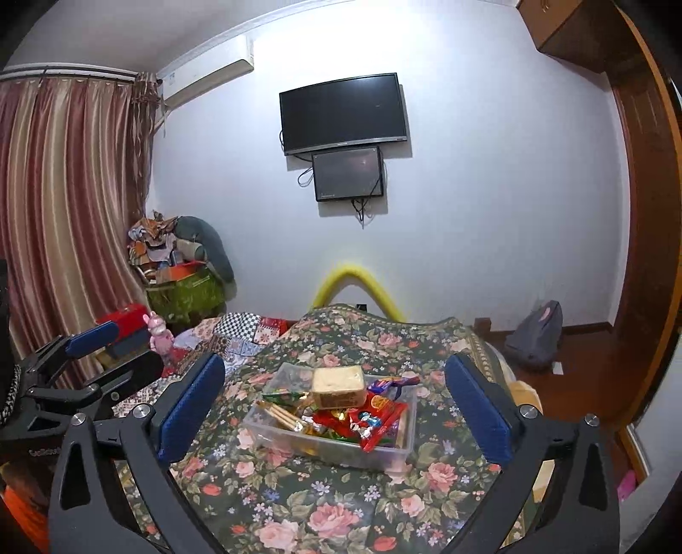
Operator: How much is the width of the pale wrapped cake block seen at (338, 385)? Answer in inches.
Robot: 3.1 inches
